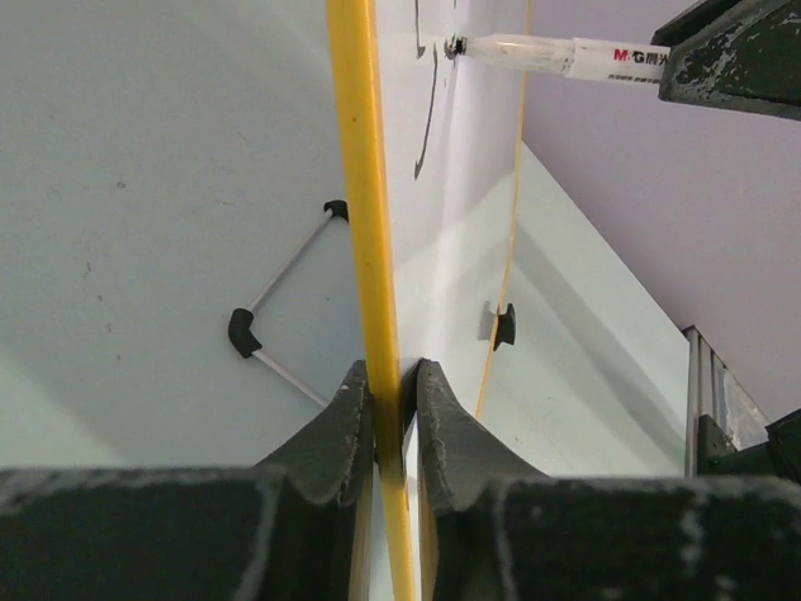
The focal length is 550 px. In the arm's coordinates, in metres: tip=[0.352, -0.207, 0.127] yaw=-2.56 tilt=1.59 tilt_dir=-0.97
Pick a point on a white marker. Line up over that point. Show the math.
White marker: pixel (578, 57)
Going straight down, the gripper lands at: (215, 514)
Offset right in the image ~ 0.000 m
Offset up in the image ~ 0.059 m
Image right, in the arm's axes = (cos(yaw), sin(yaw)) = (cos(-2.56), sin(-2.56)) = (-0.836, -0.549)
Image up, in the arm's axes = (-sin(yaw), cos(yaw)) = (0.549, -0.836)
Move = offset right * image right + offset up * image up = 0.000 * (-0.836, -0.549) + 0.059 * (0.549, -0.836) = (0.032, -0.049) m
Goal = tip + move = (0.352, -0.207) + (0.032, -0.049) = (0.384, -0.256) m
Length of the move = sqrt(0.032**2 + (-0.049)**2) = 0.059 m
Lined up to begin with (within 0.02 m)? 0.059 >= 0.02, so no
